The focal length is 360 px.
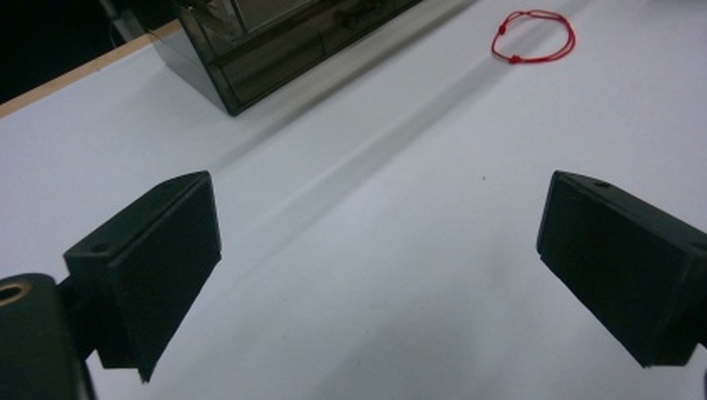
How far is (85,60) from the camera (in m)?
1.438

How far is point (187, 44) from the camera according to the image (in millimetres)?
208

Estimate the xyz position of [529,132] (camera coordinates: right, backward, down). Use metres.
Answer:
(0.087, -0.178, -0.034)

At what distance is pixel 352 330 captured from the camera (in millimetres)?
131

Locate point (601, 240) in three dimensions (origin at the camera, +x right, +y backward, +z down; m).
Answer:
(0.046, -0.066, 0.007)

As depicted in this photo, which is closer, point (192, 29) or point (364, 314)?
point (364, 314)

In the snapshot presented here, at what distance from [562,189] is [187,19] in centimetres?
19.9

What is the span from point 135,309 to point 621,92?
226 millimetres

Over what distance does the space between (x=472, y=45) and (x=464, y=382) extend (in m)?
0.210

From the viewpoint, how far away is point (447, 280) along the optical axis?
0.449ft

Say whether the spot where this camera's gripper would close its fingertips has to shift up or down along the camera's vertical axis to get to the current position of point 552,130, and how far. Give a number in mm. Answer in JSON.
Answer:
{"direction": "up", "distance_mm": 36}

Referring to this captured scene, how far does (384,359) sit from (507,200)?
84 millimetres

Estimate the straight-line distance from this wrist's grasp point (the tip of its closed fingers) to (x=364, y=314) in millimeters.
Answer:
47

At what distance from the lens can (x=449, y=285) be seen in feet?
0.445

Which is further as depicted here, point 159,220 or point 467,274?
point 467,274

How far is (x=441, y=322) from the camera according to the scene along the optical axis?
127mm

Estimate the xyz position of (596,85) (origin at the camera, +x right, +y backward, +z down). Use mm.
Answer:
(129, -191, -61)

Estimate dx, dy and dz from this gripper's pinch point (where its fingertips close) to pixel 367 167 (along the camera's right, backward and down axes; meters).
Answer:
(-0.003, -0.073, -0.019)

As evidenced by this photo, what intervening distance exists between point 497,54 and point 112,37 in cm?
170.9

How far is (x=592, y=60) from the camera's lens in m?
0.206

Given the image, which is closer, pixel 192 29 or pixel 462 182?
pixel 462 182

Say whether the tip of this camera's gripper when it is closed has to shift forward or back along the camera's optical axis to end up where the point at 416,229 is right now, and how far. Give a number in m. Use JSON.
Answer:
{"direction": "forward", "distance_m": 0.043}

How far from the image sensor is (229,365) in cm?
13.2

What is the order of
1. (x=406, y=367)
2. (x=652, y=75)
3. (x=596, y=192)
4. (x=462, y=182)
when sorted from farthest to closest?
(x=652, y=75) → (x=462, y=182) → (x=406, y=367) → (x=596, y=192)

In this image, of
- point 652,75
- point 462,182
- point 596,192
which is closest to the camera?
point 596,192

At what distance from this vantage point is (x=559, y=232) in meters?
0.077

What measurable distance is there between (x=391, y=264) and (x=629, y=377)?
82 mm
